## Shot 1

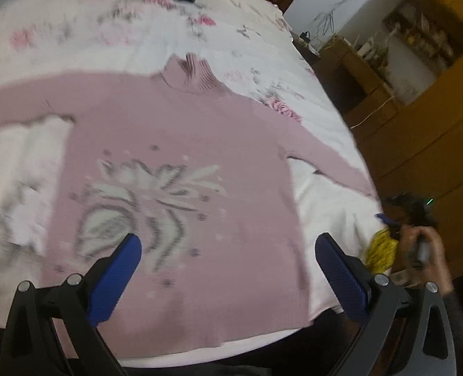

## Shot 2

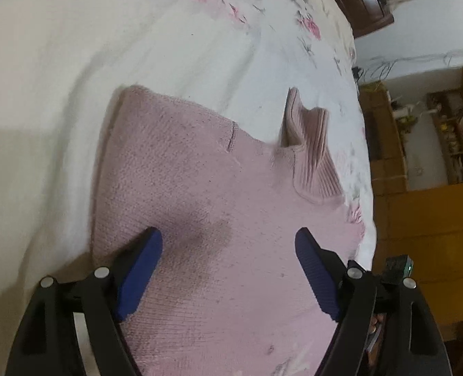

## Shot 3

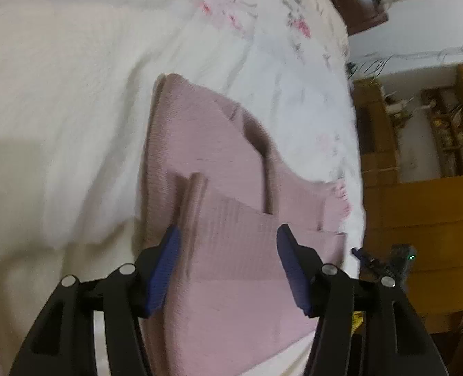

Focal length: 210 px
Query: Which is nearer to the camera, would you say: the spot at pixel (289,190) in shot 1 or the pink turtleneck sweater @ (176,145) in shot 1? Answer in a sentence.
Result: That's the pink turtleneck sweater @ (176,145) in shot 1.
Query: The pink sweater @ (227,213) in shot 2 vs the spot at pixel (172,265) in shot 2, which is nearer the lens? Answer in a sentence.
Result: The spot at pixel (172,265) in shot 2 is in front.
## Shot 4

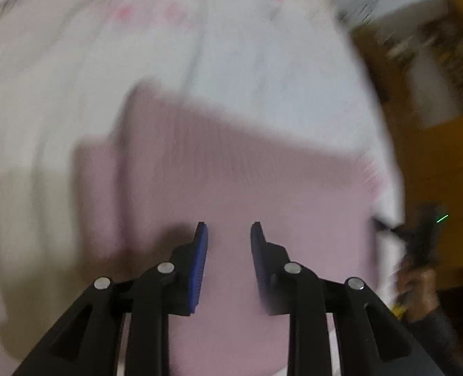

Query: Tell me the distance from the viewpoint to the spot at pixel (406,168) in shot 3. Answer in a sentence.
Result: It's about 176.5 cm away.
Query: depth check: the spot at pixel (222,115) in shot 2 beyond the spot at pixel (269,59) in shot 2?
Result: No.
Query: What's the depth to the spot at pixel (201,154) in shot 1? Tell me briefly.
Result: 37.8 cm, roughly.
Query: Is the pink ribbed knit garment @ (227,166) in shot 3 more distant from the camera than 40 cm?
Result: No.
